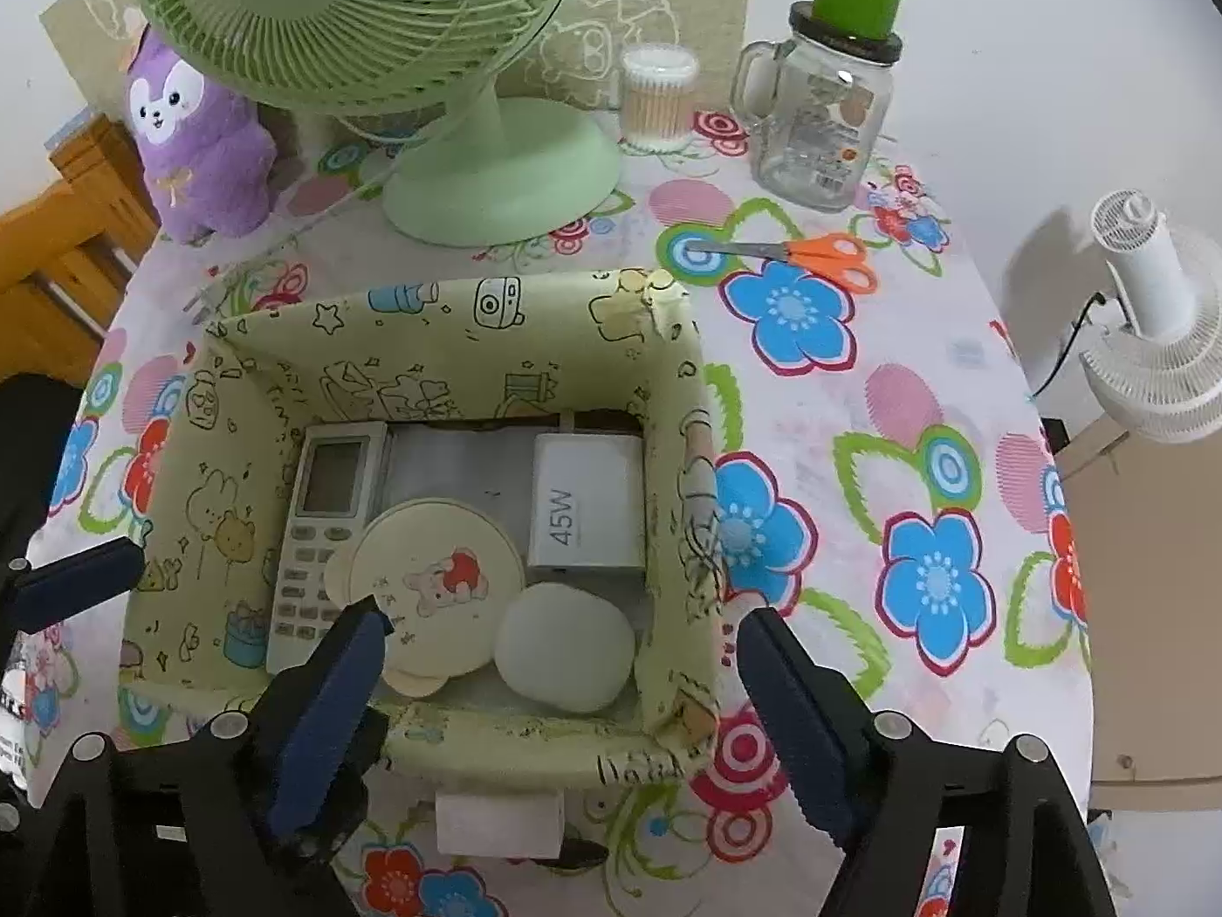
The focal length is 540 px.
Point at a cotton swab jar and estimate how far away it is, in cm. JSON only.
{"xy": [657, 73], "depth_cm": 28.3}
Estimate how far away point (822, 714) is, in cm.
7.4
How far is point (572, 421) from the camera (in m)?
0.235
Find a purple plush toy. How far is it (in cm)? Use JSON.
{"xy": [206, 148], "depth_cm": 28.2}
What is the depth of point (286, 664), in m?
0.198
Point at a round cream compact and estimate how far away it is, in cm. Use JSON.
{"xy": [439, 567], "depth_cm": 20.8}
